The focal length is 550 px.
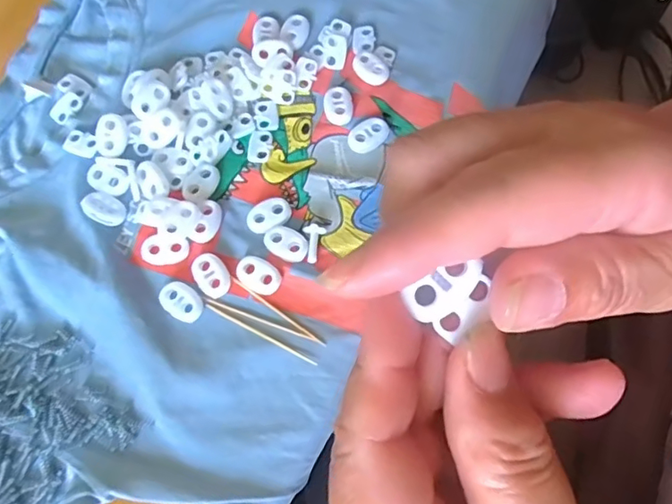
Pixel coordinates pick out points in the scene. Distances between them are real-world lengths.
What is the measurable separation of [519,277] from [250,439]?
0.530 ft

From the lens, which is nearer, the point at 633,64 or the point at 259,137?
the point at 259,137

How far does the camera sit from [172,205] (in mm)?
270

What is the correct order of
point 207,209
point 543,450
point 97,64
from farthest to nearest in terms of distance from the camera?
point 97,64 > point 207,209 > point 543,450

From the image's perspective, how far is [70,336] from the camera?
25.9 cm

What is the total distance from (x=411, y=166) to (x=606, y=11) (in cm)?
56.3

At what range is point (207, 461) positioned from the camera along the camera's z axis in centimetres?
23.8

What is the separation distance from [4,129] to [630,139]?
30.6 centimetres

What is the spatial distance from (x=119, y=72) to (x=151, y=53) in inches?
0.82

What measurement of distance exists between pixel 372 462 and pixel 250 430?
138 millimetres

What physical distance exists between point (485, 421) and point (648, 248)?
58 millimetres

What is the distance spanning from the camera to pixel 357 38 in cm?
30.9

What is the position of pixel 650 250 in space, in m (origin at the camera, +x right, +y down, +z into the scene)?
(0.076, 0.000, 0.132)

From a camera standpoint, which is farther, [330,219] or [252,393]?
[330,219]

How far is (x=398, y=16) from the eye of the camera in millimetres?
315

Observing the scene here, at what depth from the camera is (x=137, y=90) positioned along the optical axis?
288 millimetres

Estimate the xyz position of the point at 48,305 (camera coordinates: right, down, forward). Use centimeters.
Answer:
(-13.7, 2.6, 26.3)

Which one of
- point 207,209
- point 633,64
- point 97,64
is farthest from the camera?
point 633,64

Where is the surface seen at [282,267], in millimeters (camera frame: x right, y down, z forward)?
(-26, 7, 265)

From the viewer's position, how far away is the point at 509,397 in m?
0.128

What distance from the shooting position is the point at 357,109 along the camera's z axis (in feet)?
0.964

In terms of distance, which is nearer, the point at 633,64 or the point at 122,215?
the point at 122,215

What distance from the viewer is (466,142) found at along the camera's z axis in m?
0.133
